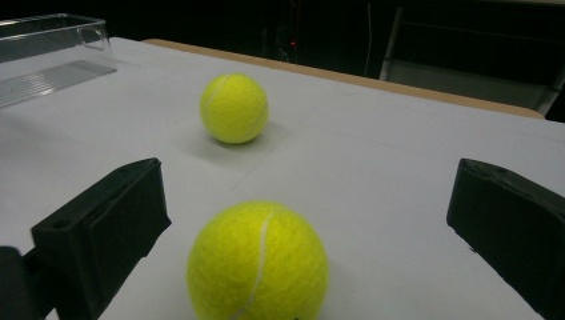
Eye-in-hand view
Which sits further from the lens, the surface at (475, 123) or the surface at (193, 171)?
The surface at (475, 123) lies farther out.
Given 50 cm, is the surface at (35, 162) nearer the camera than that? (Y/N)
Y
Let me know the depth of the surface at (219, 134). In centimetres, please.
The camera is 26.5 cm from the surface at (219, 134).
